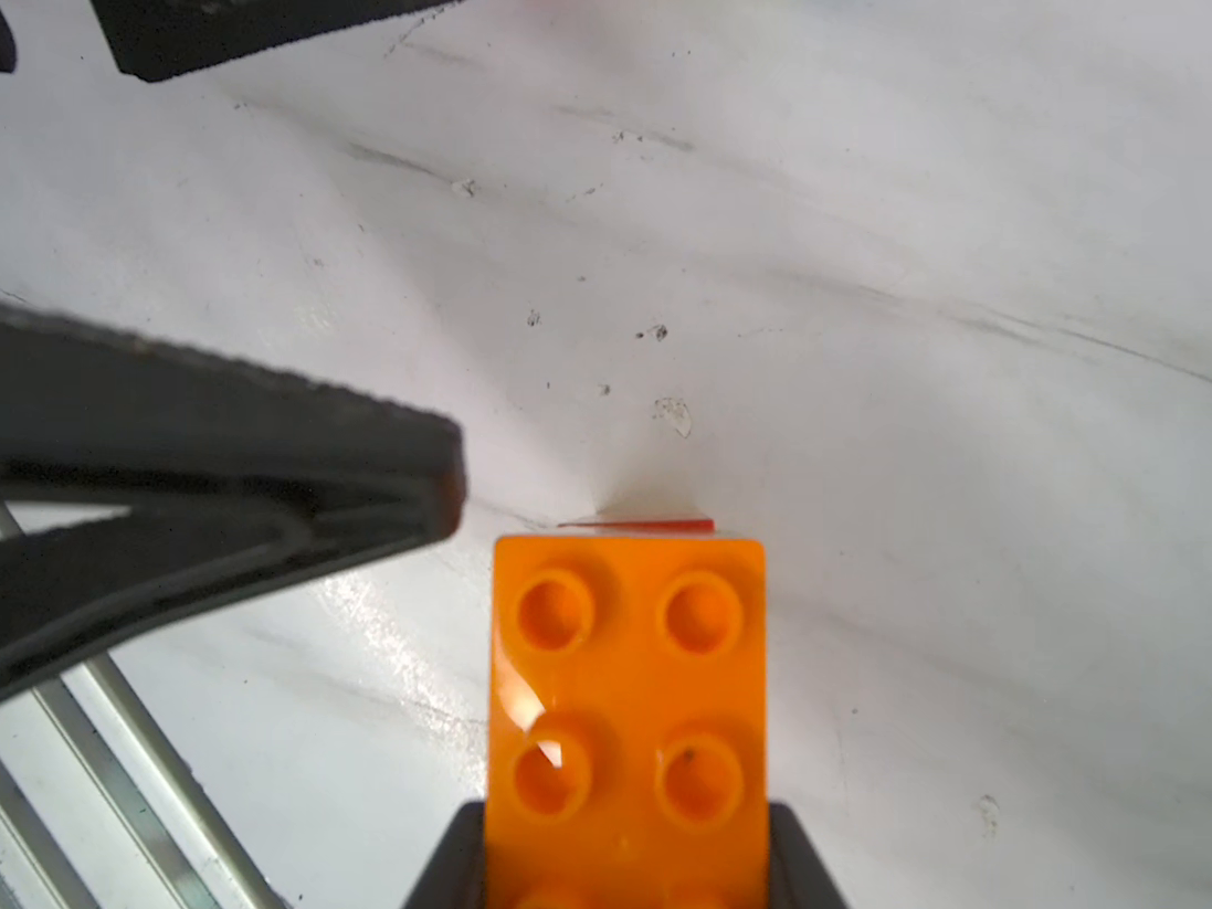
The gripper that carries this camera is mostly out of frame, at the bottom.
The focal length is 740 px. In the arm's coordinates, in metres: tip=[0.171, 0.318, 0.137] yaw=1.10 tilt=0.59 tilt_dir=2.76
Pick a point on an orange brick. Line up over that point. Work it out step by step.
Orange brick: at (624, 678)
Spot straight below the gripper: (626, 861)
Offset right in the picture ≈ 0.001 m
Offset up in the picture ≈ 0.024 m
Picture right, in the arm's axes = (cos(yaw), sin(yaw)) = (cos(1.10), sin(1.10)) = (0.454, 0.891)
Picture up, in the arm's axes = (-sin(yaw), cos(yaw)) = (-0.891, 0.454)
Move = offset right × picture right + offset up × picture up = 0.001 × (0.454, 0.891) + 0.024 × (-0.891, 0.454) = (-0.021, 0.012) m
New position = tip + move = (0.171, 0.318) + (-0.021, 0.012) = (0.150, 0.330) m
Length of the move = √((-0.021)² + 0.012²) = 0.024 m
Already lined up (within 0.02 m)? 0.024 ≥ 0.02, so no
